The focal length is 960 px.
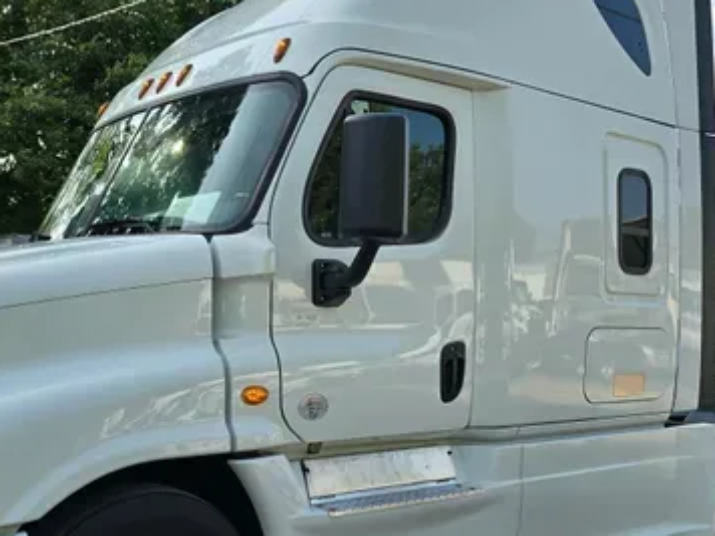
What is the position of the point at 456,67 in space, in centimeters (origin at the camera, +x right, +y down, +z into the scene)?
(43, -87, 428)

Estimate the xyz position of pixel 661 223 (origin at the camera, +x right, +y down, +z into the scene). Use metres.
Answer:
(1.63, -0.23, 5.32)

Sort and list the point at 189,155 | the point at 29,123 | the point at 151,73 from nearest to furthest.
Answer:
the point at 189,155
the point at 151,73
the point at 29,123

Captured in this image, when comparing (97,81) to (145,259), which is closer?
(145,259)

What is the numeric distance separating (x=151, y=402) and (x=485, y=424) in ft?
5.63

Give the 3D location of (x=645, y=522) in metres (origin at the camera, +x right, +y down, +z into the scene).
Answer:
(1.50, 1.33, 5.06)

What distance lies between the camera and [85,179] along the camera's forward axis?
448 cm

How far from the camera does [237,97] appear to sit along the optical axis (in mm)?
3926

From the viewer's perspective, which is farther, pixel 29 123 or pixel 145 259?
pixel 29 123

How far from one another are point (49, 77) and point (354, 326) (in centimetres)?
1668

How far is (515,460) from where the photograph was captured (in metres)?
4.35

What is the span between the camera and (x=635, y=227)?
517 cm

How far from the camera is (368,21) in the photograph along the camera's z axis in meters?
4.03

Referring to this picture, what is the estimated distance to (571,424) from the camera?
15.6 ft

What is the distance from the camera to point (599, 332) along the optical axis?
4.85 meters

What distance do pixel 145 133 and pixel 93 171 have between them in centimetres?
37

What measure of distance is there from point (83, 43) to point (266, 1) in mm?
15490

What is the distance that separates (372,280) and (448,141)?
0.83 meters

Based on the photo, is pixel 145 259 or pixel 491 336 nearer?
pixel 145 259

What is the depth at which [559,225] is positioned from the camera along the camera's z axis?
467 cm

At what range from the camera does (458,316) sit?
13.6ft

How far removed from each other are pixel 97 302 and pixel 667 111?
3599 millimetres

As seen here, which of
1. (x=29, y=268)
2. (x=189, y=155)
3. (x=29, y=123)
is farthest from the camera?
(x=29, y=123)
